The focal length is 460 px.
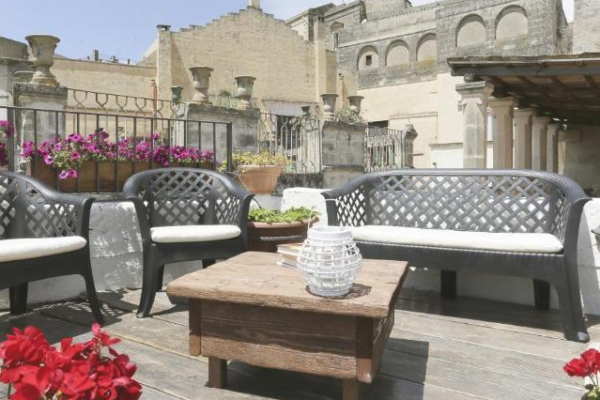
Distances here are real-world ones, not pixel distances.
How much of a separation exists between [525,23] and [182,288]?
21.0 m

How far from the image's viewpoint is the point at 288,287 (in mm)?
1988

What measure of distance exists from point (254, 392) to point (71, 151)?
273 centimetres

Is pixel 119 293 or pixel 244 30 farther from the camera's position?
pixel 244 30

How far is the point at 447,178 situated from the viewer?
367 cm

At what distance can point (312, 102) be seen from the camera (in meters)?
25.0

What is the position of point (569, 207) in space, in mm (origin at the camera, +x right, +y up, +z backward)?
(1573, -42, -2790)

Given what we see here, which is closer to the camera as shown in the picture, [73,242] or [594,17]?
[73,242]

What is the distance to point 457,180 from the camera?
143 inches

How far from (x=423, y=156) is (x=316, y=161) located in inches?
471

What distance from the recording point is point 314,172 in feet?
31.5

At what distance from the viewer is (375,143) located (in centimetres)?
1349

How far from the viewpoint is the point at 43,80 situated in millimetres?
5112

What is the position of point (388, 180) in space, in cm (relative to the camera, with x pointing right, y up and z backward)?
(70, 16, -372)

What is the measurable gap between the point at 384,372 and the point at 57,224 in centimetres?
223

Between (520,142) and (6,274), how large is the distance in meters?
9.73

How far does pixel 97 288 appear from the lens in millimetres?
3582

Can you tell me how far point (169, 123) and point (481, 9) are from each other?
61.9 ft

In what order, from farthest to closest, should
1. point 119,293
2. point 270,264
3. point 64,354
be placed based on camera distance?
point 119,293
point 270,264
point 64,354

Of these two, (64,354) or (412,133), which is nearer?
(64,354)

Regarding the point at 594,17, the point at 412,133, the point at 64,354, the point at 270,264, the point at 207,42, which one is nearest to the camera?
the point at 64,354

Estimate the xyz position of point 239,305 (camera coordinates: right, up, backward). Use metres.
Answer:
(-0.26, -0.46, -2.03)

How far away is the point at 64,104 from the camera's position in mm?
5218
